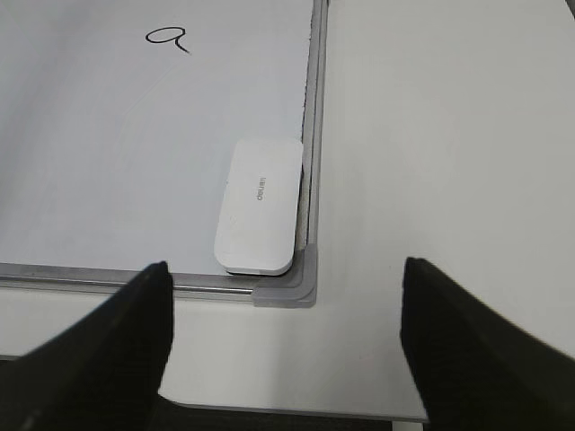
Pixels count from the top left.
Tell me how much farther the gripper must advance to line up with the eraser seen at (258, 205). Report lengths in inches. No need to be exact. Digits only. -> 9
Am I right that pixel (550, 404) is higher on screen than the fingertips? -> no
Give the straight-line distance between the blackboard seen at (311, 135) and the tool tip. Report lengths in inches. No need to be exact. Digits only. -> 13
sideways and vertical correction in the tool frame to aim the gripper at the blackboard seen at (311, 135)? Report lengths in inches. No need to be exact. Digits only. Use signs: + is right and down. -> (1, 2)
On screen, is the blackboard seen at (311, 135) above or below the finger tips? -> above
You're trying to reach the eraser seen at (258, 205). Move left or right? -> left
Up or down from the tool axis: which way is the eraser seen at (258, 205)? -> down
